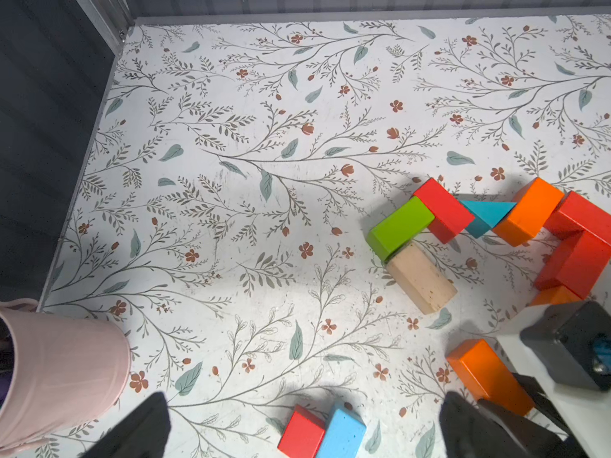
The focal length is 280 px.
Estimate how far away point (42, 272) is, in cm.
33.4
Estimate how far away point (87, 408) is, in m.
0.231
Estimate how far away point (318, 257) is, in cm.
30.1
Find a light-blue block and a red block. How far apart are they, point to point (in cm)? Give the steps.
Light-blue block: at (335, 451), depth: about 22.4 cm
Red block: at (301, 437), depth: about 22.8 cm
Offset across the image: about 2.9 cm
Depth offset = 22.8 - 22.4 = 0.4 cm
Straight-line distance = sqrt(offset across the image^2 + depth offset^2) = sqrt(2.9^2 + 0.4^2) = 2.9 cm
